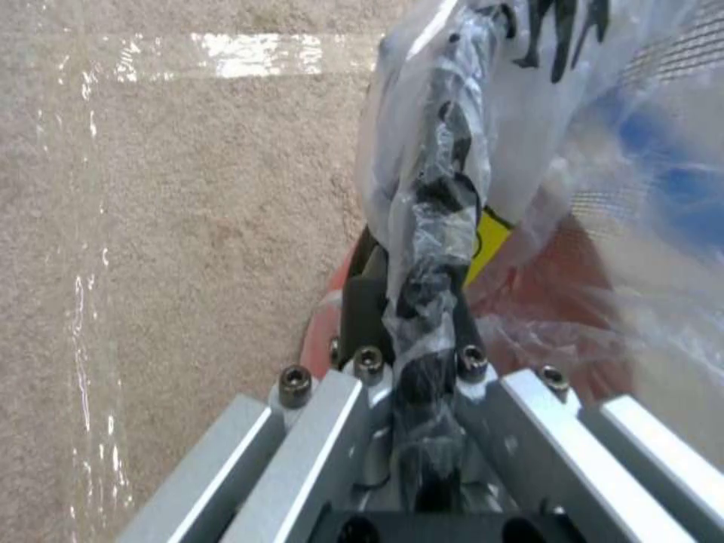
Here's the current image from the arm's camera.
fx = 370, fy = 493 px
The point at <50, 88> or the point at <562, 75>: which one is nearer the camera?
The point at <562, 75>
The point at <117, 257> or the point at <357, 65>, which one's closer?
The point at <117, 257>
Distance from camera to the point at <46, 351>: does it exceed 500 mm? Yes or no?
No
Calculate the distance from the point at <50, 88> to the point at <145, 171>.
~98 mm
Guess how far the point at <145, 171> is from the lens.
~335 mm
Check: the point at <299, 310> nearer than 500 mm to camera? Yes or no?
Yes
